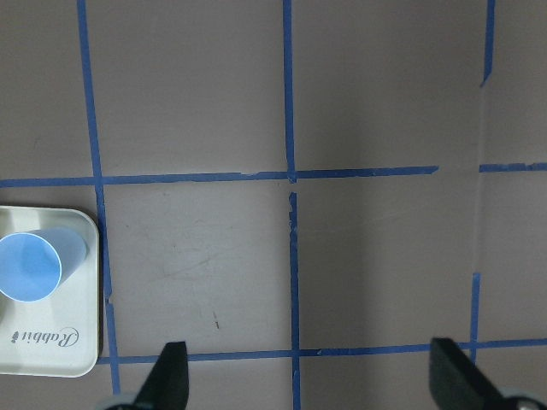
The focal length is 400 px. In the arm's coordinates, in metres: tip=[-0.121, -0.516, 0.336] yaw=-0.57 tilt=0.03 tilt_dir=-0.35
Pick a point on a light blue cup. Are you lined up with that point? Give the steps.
Light blue cup: pixel (38, 260)
Going straight down, the gripper lands at: (278, 222)
Offset right in the image ≈ -0.298 m
Offset up in the image ≈ -0.038 m
Image right, in the arm's axes = (cos(yaw), sin(yaw)) = (cos(-0.57), sin(-0.57)) = (0.842, -0.540)
Image up, in the arm's axes = (-sin(yaw), cos(yaw)) = (0.540, 0.842)
Move = offset right × image right + offset up × image up = -0.298 × (0.842, -0.540) + (-0.038) × (0.540, 0.842) = (-0.271, 0.129) m
Goal = tip + move = (-0.121, -0.516) + (-0.271, 0.129) = (-0.392, -0.387) m
Length of the move = √((-0.271)² + 0.129²) = 0.300 m
Lined up (within 0.02 m)? 0.300 ≥ 0.02, so no
